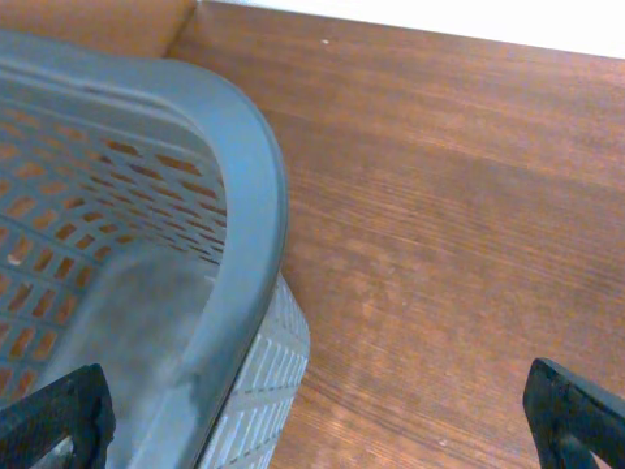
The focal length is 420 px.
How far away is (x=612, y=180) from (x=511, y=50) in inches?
7.02

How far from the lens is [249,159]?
138 millimetres

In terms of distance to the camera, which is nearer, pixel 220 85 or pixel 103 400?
pixel 103 400

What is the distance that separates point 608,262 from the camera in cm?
35.6

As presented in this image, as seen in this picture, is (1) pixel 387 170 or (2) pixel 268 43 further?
(2) pixel 268 43

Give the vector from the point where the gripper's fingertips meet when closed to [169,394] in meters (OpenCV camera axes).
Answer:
(-0.040, 0.010, 0.021)

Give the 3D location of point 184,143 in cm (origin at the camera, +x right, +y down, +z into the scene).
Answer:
(-5.3, -3.7, 17.5)

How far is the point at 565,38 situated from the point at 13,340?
0.600 meters

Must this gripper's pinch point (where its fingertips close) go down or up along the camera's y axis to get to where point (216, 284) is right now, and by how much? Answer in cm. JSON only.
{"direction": "up", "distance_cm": 1.9}

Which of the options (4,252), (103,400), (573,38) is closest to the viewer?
(103,400)

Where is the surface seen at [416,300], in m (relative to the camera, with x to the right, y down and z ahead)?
(0.094, 0.060, 0.382)

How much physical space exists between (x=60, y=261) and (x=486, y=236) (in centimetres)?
38.9

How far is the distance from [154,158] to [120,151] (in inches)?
1.02

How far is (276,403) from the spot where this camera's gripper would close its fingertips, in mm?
211

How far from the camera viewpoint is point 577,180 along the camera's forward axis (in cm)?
38.7

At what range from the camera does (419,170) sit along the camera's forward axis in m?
0.427

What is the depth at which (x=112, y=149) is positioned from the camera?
0.727 ft

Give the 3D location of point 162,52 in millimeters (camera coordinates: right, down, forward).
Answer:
(-199, -241, 562)

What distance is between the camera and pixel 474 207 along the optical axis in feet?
1.314

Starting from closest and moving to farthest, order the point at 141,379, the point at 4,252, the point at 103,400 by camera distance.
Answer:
1. the point at 103,400
2. the point at 4,252
3. the point at 141,379

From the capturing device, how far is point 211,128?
0.146 meters

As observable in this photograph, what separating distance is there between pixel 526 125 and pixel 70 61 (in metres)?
0.399

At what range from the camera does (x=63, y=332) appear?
0.407 meters

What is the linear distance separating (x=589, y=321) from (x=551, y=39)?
0.297 m

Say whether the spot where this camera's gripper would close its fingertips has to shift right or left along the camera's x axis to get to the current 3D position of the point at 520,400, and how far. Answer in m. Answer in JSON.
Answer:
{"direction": "right", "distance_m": 0.167}

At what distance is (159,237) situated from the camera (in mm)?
389
